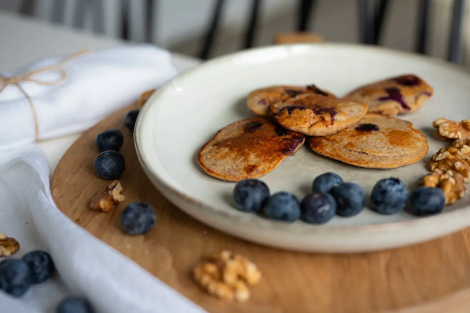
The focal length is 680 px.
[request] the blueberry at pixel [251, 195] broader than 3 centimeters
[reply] No
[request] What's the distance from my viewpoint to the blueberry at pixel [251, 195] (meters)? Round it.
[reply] 0.29 meters
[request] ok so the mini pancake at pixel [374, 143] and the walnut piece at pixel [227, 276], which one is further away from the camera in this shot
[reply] The mini pancake
